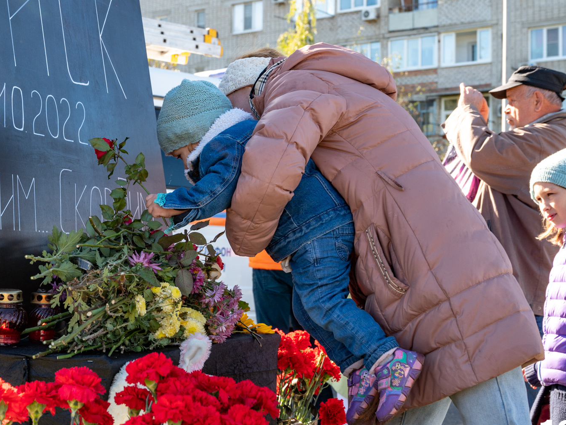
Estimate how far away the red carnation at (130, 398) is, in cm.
157.7
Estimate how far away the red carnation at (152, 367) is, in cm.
156.3
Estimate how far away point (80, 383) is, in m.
1.483
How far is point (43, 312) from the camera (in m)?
2.133
